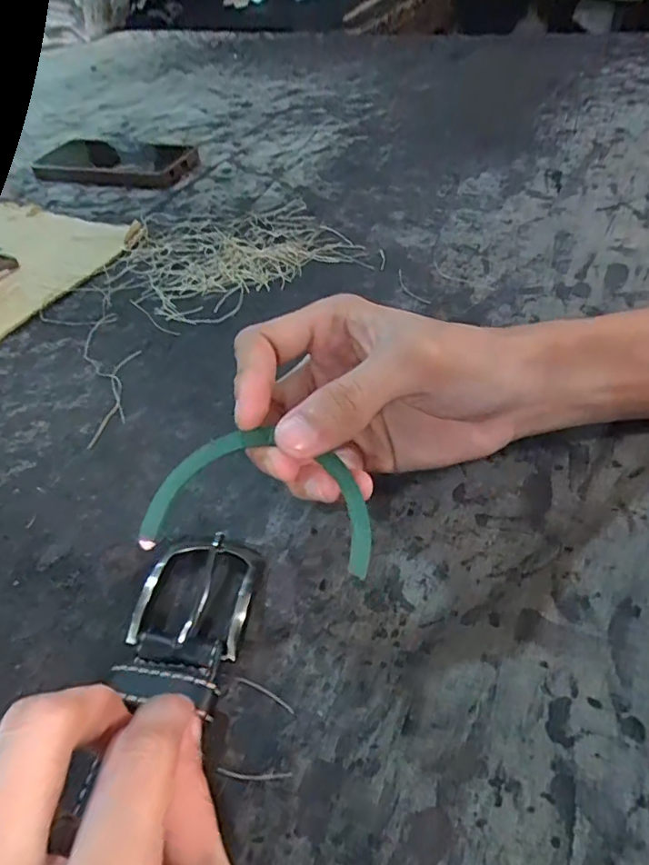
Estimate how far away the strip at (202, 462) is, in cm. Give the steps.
Edges: (147, 507), (372, 537)
True size parallel to the image plane ≈ 8.0 cm
Apparent size = √((372 − 147)² + (537 − 507)²) = 227 px
Focal length ≈ 560 px
Distance from the camera = focal length × true size ÷ apparent size = 560 × 8.0 ÷ 227 = 19.7 cm
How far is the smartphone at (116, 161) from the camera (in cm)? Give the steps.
Edges: (36, 160), (193, 168)
True size parallel to the image plane ≈ 16.1 cm
Apparent size = √((193 − 36)² + (168 − 160)²) = 157 px
Distance from the camera = focal length × true size ÷ apparent size = 560 × 16.1 ÷ 157 = 57.4 cm
